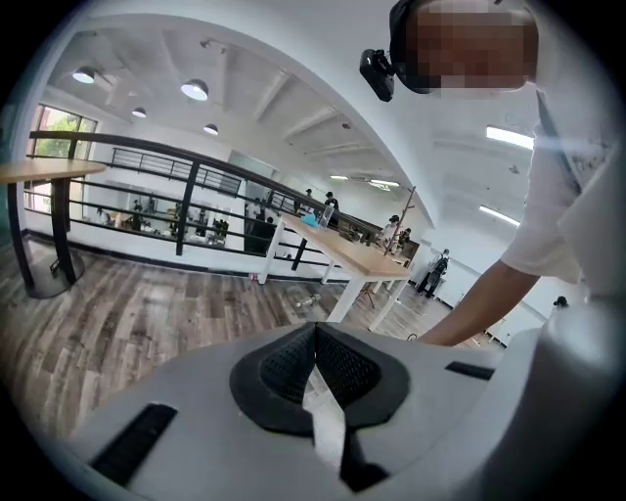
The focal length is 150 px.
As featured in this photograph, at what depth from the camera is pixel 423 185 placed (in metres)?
2.797

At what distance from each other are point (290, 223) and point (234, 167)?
0.699m

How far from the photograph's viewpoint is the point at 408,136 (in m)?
1.991

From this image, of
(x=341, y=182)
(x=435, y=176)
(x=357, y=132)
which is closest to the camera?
(x=435, y=176)

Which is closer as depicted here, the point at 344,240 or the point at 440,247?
the point at 344,240

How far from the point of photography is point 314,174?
5.903 meters

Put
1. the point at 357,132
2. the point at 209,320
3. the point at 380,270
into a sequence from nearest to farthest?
the point at 380,270
the point at 209,320
the point at 357,132

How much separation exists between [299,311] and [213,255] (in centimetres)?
103.5

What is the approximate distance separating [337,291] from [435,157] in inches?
151.86

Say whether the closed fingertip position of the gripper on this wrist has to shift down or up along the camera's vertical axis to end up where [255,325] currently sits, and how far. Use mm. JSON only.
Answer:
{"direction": "down", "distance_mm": 498}

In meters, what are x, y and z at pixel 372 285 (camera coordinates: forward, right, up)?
(2.773, 1.166, -0.724)

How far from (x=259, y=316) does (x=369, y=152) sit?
5.410m

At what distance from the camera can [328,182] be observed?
5.845 meters

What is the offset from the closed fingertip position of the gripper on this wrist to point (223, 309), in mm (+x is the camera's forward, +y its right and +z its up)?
(833, -667, -394)

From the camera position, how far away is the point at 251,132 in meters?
4.950

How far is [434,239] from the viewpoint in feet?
14.325

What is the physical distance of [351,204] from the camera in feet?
18.820

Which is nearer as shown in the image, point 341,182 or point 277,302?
point 277,302

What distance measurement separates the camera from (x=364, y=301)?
2.013 metres

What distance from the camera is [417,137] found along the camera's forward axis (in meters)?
2.133

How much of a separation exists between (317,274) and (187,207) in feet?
5.672

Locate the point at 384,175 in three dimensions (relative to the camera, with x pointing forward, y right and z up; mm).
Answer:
(4807, 2630, 2700)

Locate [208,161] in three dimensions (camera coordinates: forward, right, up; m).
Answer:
(0.948, -0.846, 0.705)

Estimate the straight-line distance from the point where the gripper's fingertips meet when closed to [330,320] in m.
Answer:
0.703

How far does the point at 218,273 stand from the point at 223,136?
6.369m

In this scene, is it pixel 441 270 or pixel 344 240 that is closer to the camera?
pixel 344 240

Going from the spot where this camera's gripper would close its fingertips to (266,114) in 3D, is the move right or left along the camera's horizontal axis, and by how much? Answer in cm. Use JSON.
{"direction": "left", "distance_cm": 176.1}
